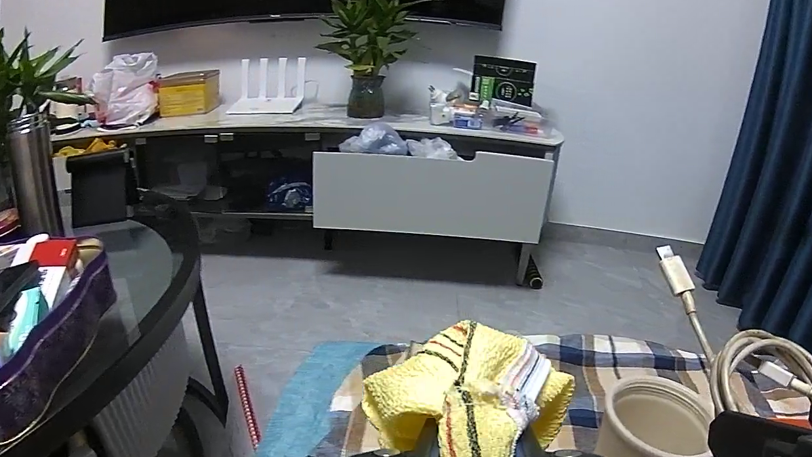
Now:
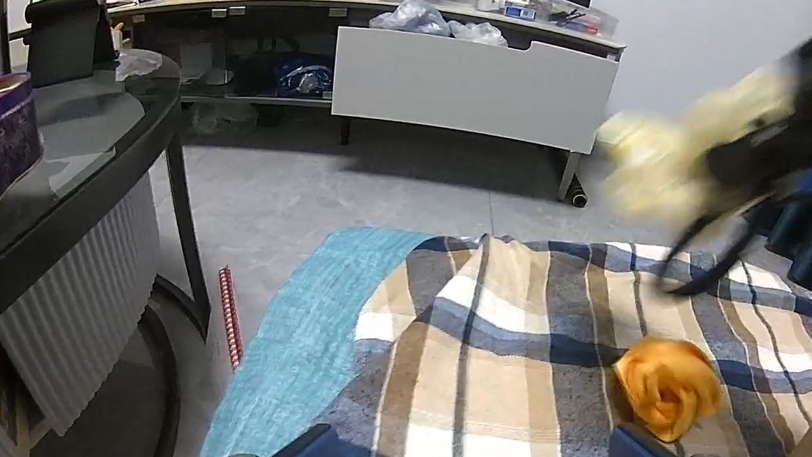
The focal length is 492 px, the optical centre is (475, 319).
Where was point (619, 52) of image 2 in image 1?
[556, 149]
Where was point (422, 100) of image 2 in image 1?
[390, 212]
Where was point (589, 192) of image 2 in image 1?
[545, 273]
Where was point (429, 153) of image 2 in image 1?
[403, 253]
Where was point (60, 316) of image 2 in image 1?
[132, 404]
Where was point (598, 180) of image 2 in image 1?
[553, 260]
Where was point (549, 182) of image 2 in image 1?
[509, 270]
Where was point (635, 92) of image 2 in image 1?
[577, 177]
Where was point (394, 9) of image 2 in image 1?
[359, 133]
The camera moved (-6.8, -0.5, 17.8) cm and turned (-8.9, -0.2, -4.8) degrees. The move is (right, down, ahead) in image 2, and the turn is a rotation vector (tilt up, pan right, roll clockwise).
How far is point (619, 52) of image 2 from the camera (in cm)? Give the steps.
Match in image 1: (556, 149)
Lens distortion: too large to triangulate
Depth by eye ~ 98.5 cm
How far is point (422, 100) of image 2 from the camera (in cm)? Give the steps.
Match in image 1: (390, 212)
Lens distortion: too large to triangulate
Depth by eye ~ 96.7 cm
